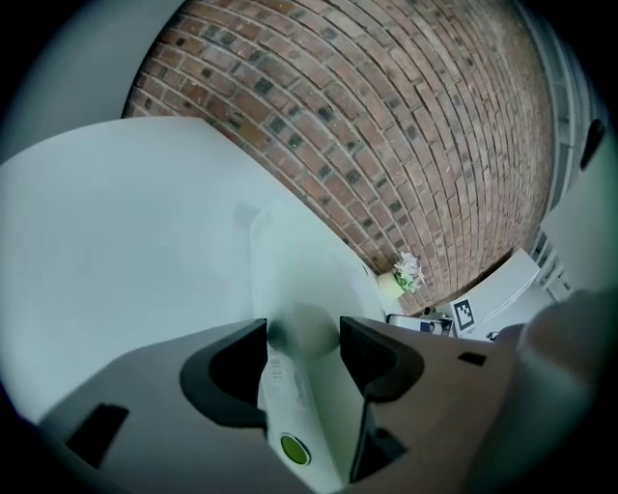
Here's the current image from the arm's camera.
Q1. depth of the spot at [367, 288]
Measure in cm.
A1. Around 45.2 cm.

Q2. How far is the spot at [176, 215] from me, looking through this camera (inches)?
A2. Around 5.0 in.

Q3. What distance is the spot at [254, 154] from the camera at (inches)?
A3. Around 14.7 in.

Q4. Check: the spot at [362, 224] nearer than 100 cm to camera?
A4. Yes.

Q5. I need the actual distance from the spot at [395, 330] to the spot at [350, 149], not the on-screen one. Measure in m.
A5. Around 0.453 m.

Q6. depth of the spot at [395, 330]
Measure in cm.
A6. Around 6.2 cm.

